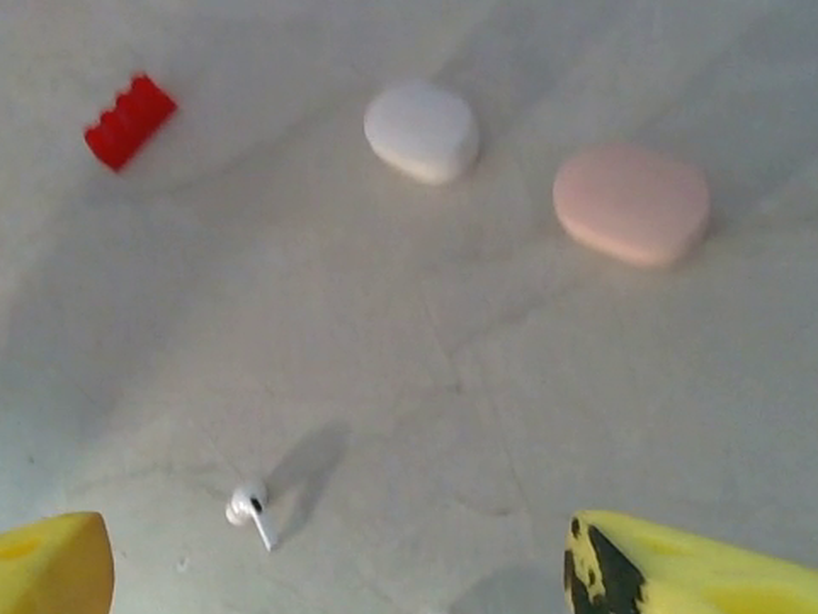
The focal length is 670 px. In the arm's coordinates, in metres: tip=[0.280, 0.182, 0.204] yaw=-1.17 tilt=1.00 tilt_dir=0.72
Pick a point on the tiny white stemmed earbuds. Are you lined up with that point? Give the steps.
Tiny white stemmed earbuds: pixel (250, 511)
Going straight down, the gripper lands at: (564, 596)
Gap right in the picture ≈ -0.129 m
Gap up in the picture ≈ 0.038 m
Picture right, in the arm's axes = (cos(yaw), sin(yaw)) = (cos(-1.17), sin(-1.17)) = (0.390, -0.921)
Picture up, in the arm's axes = (-sin(yaw), cos(yaw)) = (0.921, 0.390)
Move = gap right * picture right + gap up * picture up = -0.129 * (0.390, -0.921) + 0.038 * (0.921, 0.390) = (-0.015, 0.134) m
Target = tip + move = (0.280, 0.182) + (-0.015, 0.134) = (0.265, 0.316) m
Length of the move = sqrt((-0.015)^2 + 0.134^2) = 0.135 m
Lined up (within 0.02 m)? 0.135 >= 0.02, so no
